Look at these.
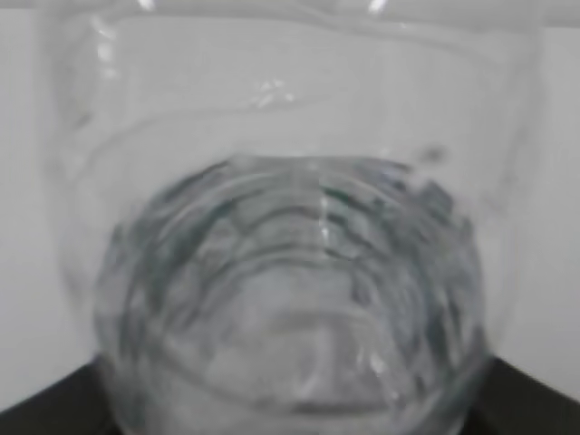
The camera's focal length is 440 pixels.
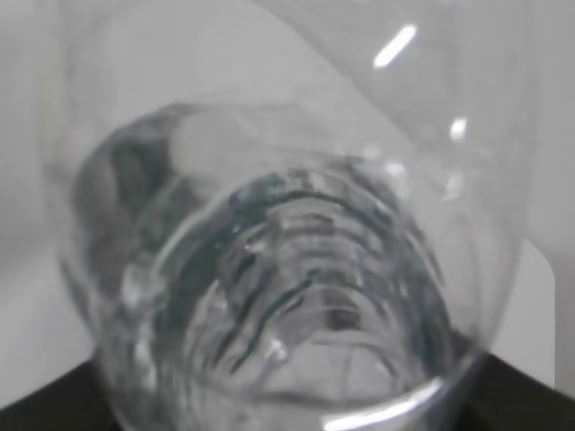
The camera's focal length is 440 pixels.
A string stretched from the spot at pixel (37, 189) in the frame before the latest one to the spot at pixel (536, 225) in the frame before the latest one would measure 25.4 cm.
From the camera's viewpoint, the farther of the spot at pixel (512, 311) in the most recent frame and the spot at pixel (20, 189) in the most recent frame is the spot at pixel (512, 311) in the most recent frame.
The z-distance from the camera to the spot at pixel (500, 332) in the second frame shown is 42.9 cm.
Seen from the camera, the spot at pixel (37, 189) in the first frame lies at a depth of 24.6 cm.
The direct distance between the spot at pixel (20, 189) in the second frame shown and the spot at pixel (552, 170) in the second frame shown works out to 47.4 cm.
